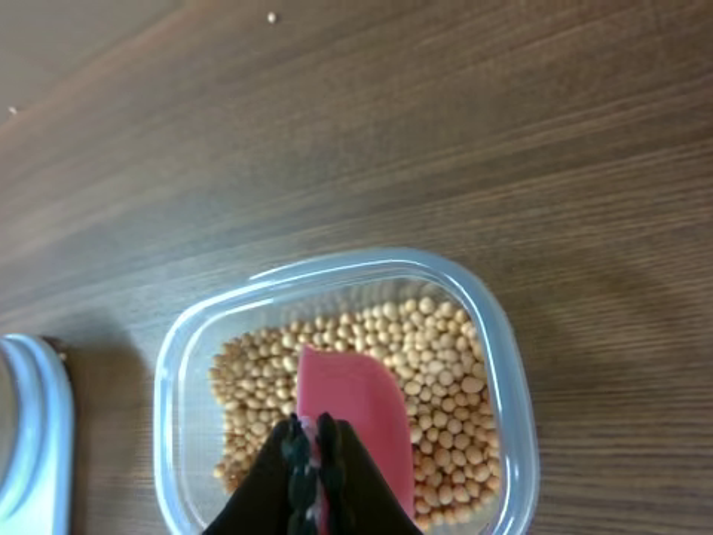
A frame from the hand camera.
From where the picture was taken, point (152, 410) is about 317 millimetres away.
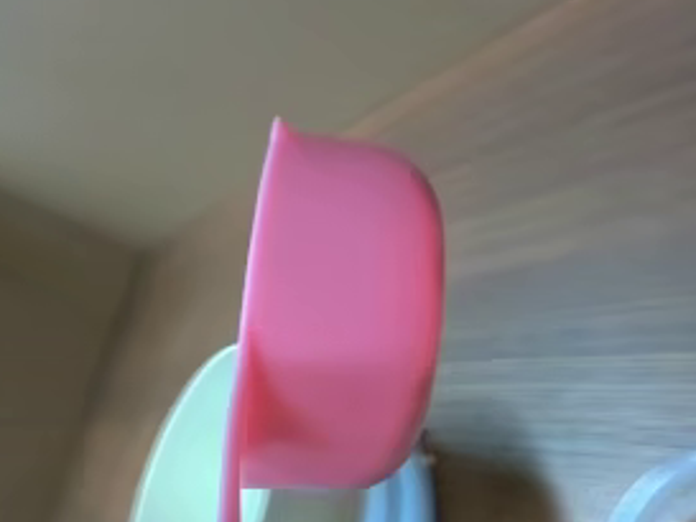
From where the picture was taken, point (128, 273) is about 1220 millimetres away.
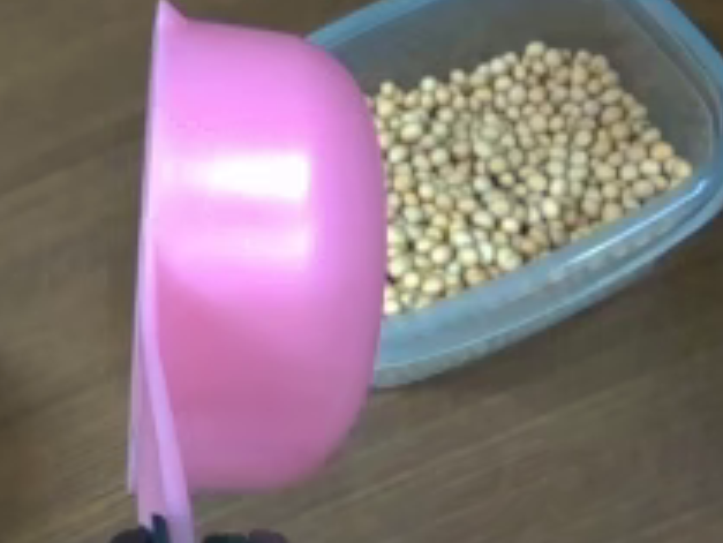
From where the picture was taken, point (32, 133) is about 467 millimetres away.
